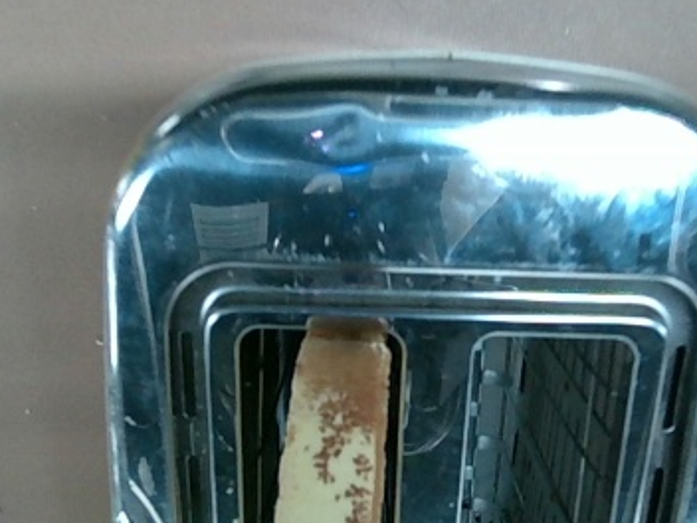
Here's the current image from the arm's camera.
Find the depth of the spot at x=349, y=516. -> About 134 mm
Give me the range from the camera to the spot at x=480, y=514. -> About 322 mm
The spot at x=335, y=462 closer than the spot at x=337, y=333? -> Yes
